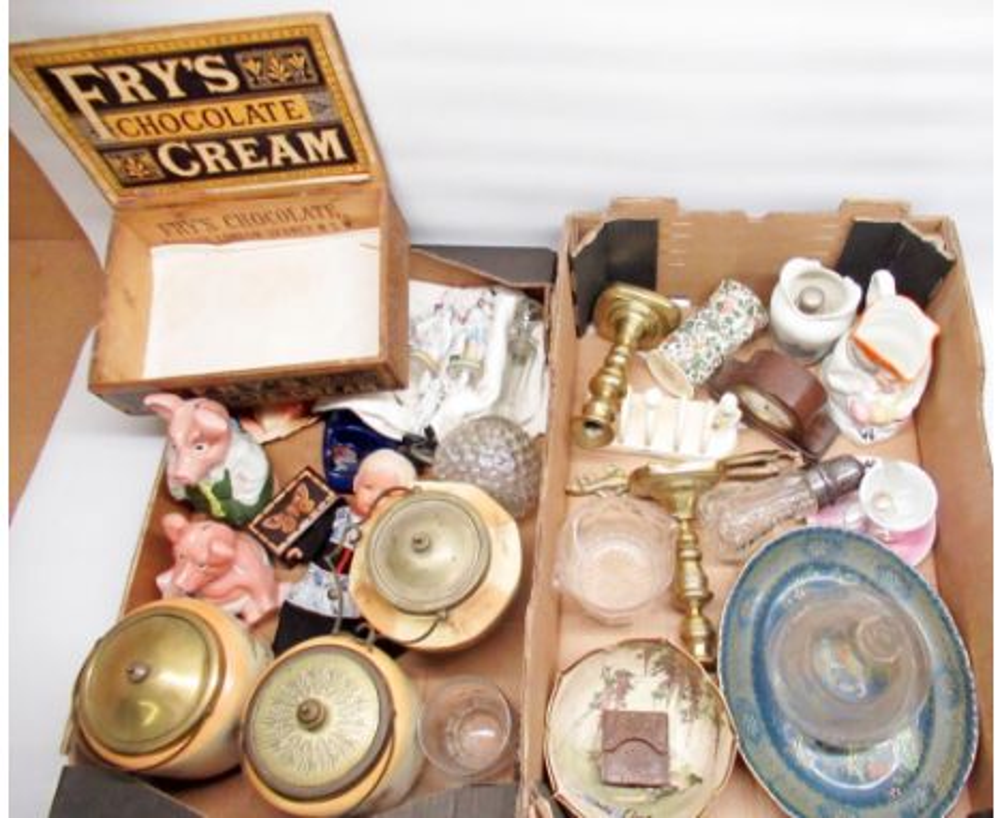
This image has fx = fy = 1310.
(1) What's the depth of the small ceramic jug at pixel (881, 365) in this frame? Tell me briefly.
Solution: Somewhere near 1.184m.
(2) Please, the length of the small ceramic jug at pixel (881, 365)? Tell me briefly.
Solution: Looks like 0.153m.
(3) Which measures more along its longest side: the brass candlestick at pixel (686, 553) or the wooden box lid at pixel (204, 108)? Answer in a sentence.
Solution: bigger is the wooden box lid
